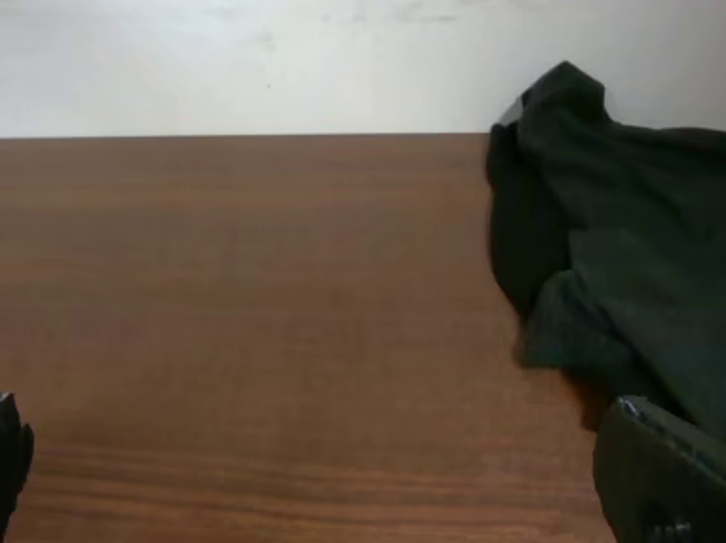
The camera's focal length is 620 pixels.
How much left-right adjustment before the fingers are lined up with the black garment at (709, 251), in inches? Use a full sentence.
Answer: Centering the tool tip on the black garment at (709, 251) calls for a sideways translation of 9.7 inches to the right.
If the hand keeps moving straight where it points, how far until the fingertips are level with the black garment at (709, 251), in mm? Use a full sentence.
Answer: To be level with the black garment at (709, 251), the gripper must still advance 264 millimetres.
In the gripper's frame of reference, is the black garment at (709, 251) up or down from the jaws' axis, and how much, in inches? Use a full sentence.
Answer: The gripper's vertical error to the black garment at (709, 251), expressed in its own frame, is 4.6 inches down.
